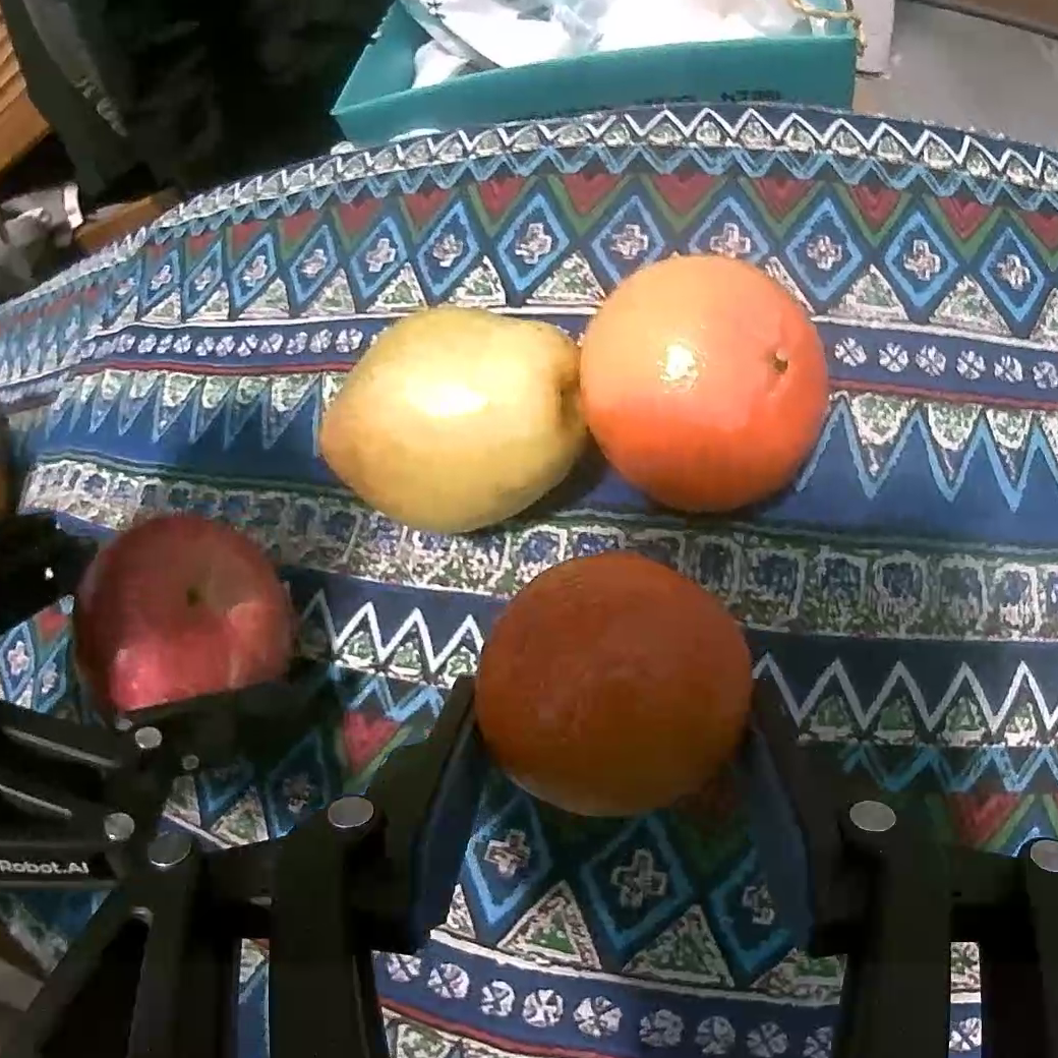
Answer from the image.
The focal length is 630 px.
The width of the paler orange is 61 mm.
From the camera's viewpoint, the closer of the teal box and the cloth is the cloth.
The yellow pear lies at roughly 148 mm from the camera.
